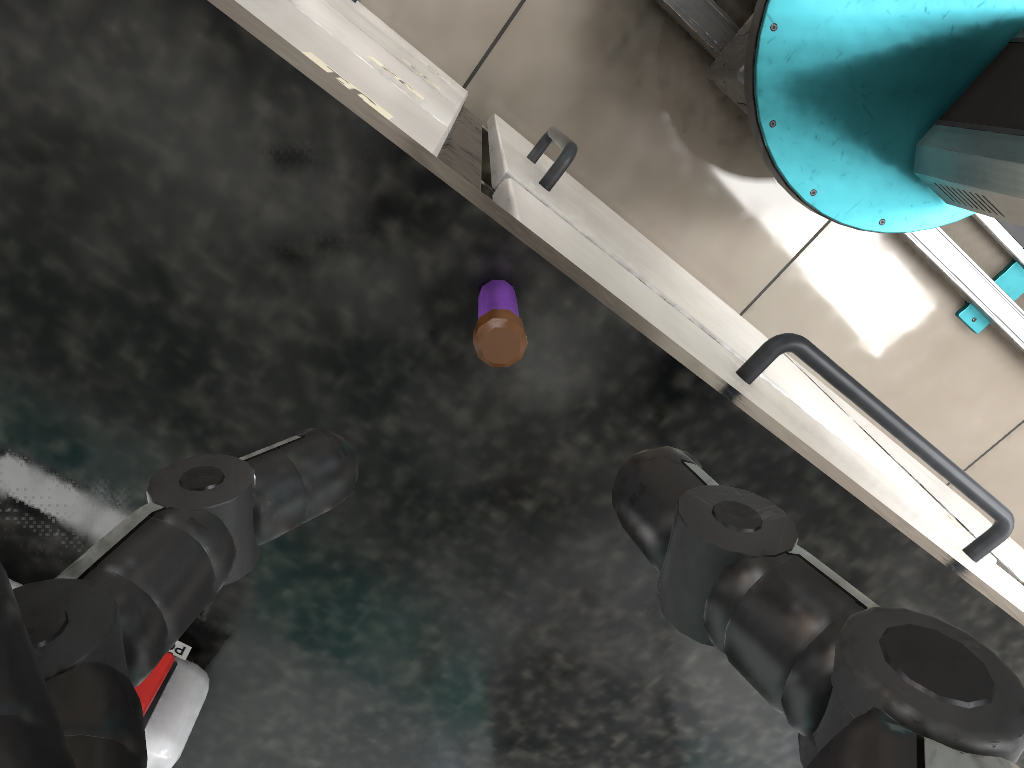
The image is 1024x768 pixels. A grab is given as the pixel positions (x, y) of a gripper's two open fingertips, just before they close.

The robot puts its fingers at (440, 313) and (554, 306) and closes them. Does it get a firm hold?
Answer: Yes

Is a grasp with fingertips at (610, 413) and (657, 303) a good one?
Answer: No

